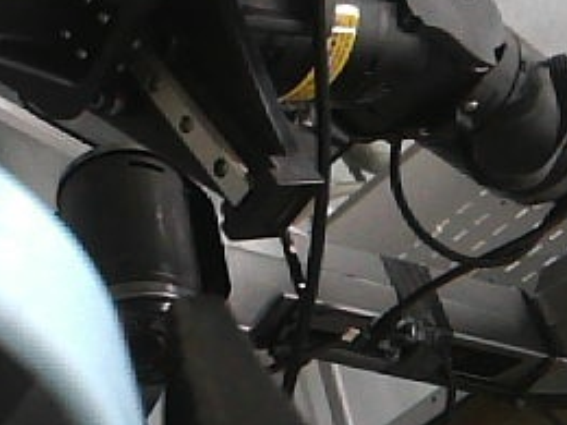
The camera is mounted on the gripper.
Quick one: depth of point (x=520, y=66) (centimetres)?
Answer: ~42.5 centimetres
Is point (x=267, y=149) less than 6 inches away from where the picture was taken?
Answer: no
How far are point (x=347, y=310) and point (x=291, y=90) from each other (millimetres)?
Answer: ~198 millimetres
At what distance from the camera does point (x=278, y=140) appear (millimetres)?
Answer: ~273 millimetres
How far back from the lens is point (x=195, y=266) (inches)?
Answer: ~18.3 inches
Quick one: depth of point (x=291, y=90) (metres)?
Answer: ~0.327 metres
